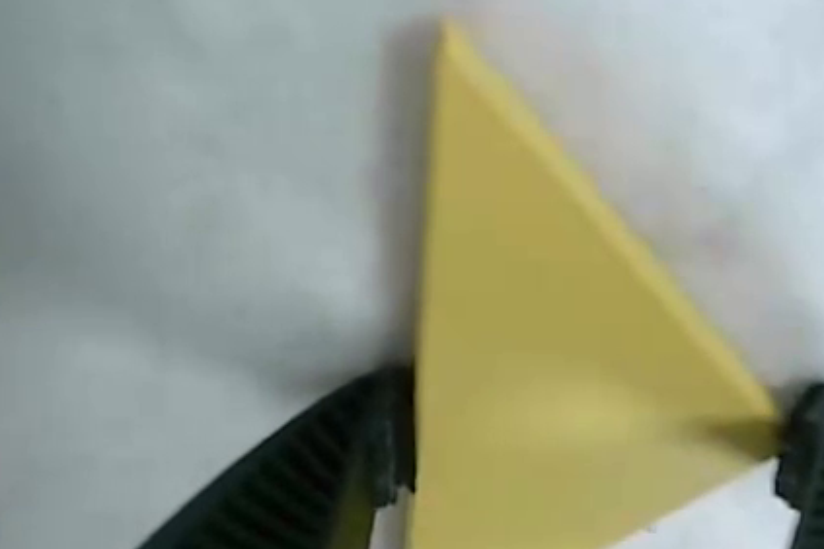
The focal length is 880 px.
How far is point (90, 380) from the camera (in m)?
0.12
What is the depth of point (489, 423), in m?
0.12
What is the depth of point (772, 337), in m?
0.12
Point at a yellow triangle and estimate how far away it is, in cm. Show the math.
Location: (538, 390)
Endpoints: (413, 339), (734, 355)
Span in pixels = √((734 - 413)² + (355 - 339)²) = 321 px
Physical span ≈ 4.3 cm
Distance = focal length × physical span / span in pixels = 880 × 4.3 / 321 = 11.8 cm
